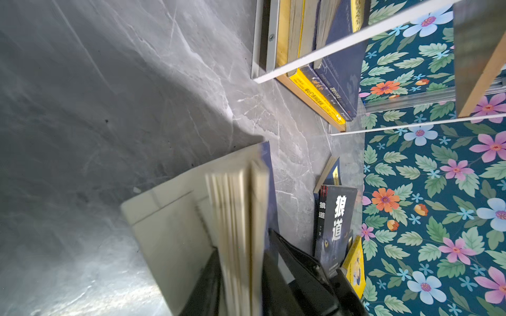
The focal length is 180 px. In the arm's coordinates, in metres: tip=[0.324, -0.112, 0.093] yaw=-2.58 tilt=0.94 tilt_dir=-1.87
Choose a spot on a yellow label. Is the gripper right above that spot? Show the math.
Yellow label: pixel (299, 79)
Where the gripper would land: (171, 231)
Gap right in the picture ~ 0.130 m
Gap up in the picture ~ 0.154 m
Picture right, in the arm's axes = (cos(yaw), sin(yaw)) = (cos(-2.58), sin(-2.58)) = (-0.846, -0.533)
Picture up, in the arm's axes = (-sin(yaw), cos(yaw)) = (0.533, -0.846)
Move = gap right * picture right + gap up * picture up = 0.130 * (-0.846, -0.533) + 0.154 * (0.533, -0.846) = (-0.028, -0.200) m
Goal = tip + move = (0.324, -0.112) + (-0.028, -0.200) = (0.296, -0.312) m
Distance to move = sqrt((-0.028)**2 + (-0.200)**2) = 0.202 m
Lined up (within 0.02 m)? 0.202 >= 0.02, so no
